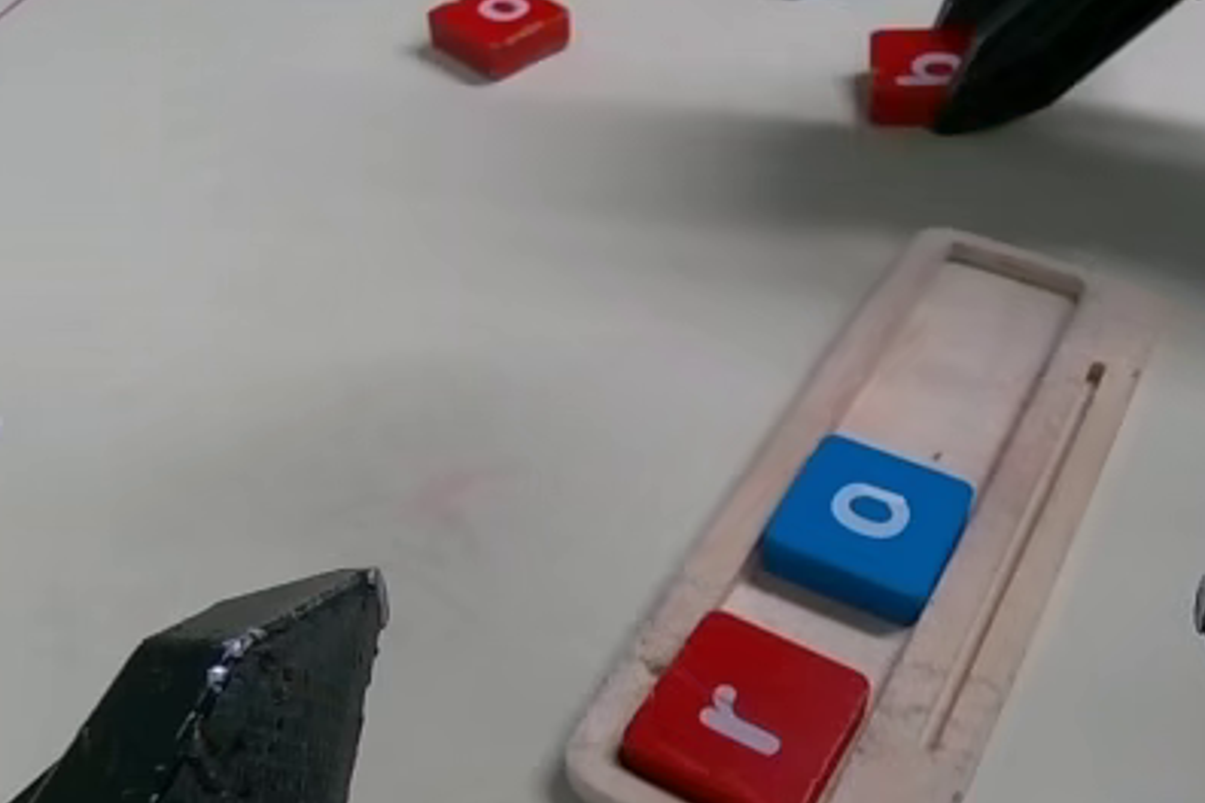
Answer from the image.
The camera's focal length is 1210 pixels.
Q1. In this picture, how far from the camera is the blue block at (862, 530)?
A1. Approximately 0.230m.

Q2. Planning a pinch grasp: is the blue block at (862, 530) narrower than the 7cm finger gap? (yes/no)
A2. Yes.

